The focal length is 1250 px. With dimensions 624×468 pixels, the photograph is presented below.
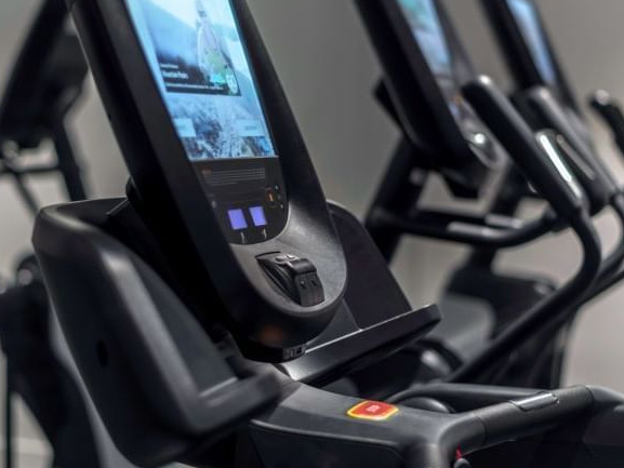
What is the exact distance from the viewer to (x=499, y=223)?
7.78 feet

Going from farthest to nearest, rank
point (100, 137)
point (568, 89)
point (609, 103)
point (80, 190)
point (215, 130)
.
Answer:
point (100, 137) > point (568, 89) > point (609, 103) > point (80, 190) > point (215, 130)

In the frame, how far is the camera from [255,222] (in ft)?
4.14

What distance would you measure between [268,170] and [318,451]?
346 mm

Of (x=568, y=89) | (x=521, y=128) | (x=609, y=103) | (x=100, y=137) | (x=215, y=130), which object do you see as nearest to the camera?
(x=215, y=130)

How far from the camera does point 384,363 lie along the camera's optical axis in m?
1.82

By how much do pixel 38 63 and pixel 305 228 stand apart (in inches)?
62.8

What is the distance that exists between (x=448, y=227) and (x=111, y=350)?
4.30ft

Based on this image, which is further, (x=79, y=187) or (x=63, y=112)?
(x=63, y=112)

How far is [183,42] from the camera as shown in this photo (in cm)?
123

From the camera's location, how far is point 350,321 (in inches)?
57.5

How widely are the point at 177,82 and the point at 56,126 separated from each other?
1.67m

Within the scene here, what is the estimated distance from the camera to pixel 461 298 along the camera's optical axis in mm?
2853

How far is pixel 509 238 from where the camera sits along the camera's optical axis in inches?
86.1

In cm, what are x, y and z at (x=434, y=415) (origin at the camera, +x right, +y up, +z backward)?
(11, -17, -116)

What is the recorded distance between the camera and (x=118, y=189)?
351 cm

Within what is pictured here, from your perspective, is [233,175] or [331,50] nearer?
[233,175]

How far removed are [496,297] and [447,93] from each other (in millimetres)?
812

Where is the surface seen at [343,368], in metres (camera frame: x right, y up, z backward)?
(0.03, -0.15, -1.39)

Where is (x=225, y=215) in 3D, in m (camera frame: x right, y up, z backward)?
(-0.08, 0.02, -1.20)

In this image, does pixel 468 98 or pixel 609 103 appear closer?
pixel 468 98

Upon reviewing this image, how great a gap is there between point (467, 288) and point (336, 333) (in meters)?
1.51

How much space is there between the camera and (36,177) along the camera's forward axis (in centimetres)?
406
